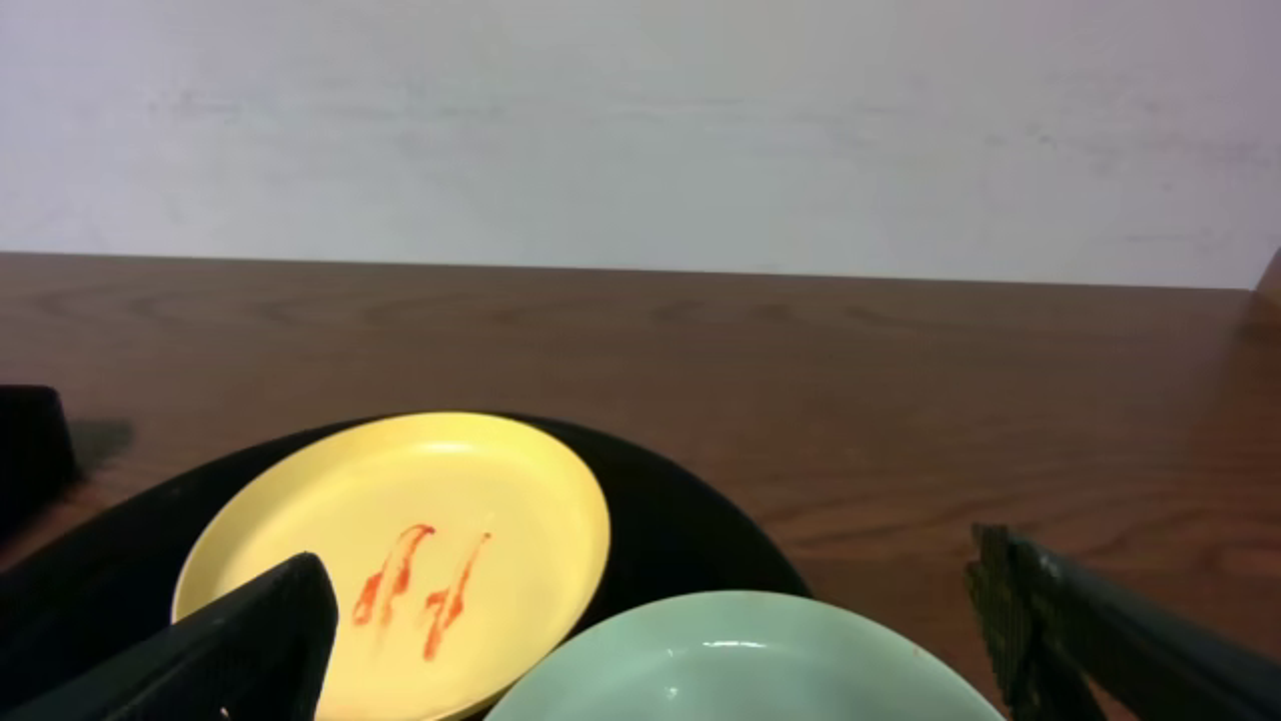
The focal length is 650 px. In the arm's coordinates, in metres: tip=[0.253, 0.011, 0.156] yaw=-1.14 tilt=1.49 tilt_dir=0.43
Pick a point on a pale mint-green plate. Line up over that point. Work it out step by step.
Pale mint-green plate: at (727, 653)
Where the gripper would land: below the image
Gap right in the image ≈ 0.038 m
Gap up in the image ≈ 0.099 m
Image right, in the arm's axes = (cos(yaw), sin(yaw)) = (cos(-1.14), sin(-1.14)) = (0.418, -0.909)
Image up, in the arm's axes = (-sin(yaw), cos(yaw)) = (0.909, 0.418)
Move = gap right · image right + gap up · image up = 0.038 · (0.418, -0.909) + 0.099 · (0.909, 0.418) = (0.106, 0.007) m
Target = tip + move = (0.253, 0.011) + (0.106, 0.007) = (0.359, 0.018) m
Distance to move = √(0.106² + 0.007²) = 0.106 m
Lined up before the move (within 0.02 m)? 0.106 ≥ 0.02, so no
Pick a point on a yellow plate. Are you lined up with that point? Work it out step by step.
Yellow plate: at (443, 503)
Where the gripper would land: below the image
Gap right in the image ≈ -0.097 m
Gap up in the image ≈ 0.187 m
Image right, in the arm's axes = (cos(yaw), sin(yaw)) = (cos(-1.14), sin(-1.14)) = (0.418, -0.909)
Image up, in the arm's axes = (-sin(yaw), cos(yaw)) = (0.909, 0.418)
Move = gap right · image right + gap up · image up = -0.097 · (0.418, -0.909) + 0.187 · (0.909, 0.418) = (0.129, 0.166) m
Target = tip + move = (0.253, 0.011) + (0.129, 0.166) = (0.382, 0.177) m
Distance to move = √(0.129² + 0.166²) = 0.210 m
Lined up (within 0.02 m)? 0.210 ≥ 0.02, so no
